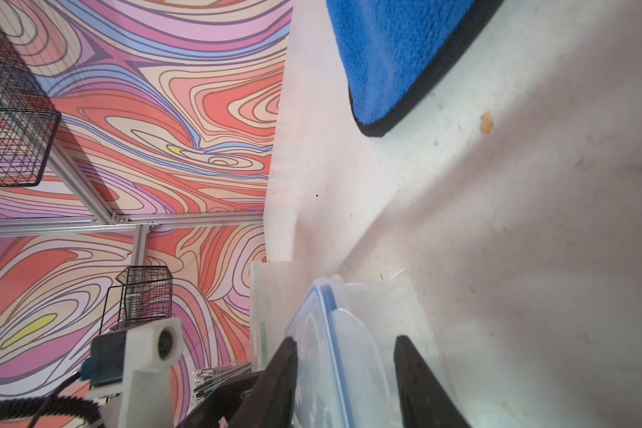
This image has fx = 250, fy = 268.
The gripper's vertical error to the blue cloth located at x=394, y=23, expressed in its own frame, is 4 inches up.
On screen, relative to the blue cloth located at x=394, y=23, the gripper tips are lower.
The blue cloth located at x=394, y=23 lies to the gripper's right.
